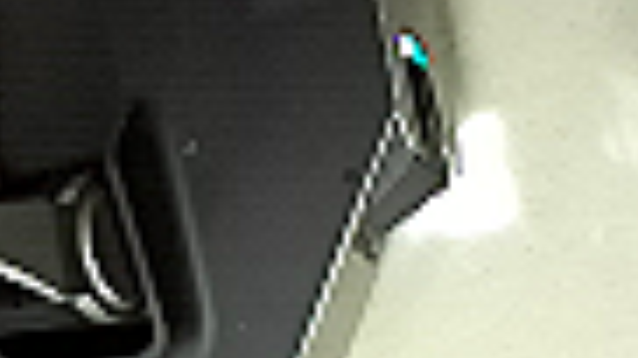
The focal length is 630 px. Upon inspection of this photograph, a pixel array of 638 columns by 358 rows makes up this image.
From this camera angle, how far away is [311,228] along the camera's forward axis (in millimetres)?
489

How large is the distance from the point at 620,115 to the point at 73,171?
1.853ft

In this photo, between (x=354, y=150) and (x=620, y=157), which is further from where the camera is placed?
(x=620, y=157)

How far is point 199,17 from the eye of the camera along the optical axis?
0.503 meters

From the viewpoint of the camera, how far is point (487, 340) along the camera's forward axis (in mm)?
800

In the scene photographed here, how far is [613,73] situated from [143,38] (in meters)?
0.486

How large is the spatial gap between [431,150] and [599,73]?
0.926 feet

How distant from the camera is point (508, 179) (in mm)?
758

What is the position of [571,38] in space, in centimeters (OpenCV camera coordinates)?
(26.0, -14.5, 71.2)

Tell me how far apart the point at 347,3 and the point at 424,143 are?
0.389ft

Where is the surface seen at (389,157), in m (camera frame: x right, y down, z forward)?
(0.050, -0.015, 0.479)

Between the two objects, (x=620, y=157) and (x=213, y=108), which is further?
(x=620, y=157)

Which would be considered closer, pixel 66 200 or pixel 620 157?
pixel 66 200

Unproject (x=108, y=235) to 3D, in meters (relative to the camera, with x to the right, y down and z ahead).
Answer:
(-0.165, 0.044, 0.480)

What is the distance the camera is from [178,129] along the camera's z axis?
51.4 centimetres

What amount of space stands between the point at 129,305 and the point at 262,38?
23.4 centimetres

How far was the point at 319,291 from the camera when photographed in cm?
48.9

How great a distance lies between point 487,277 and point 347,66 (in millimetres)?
412

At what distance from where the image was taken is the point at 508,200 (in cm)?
76.3

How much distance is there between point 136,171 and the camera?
1.679 feet

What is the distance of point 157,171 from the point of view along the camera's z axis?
1.697 feet
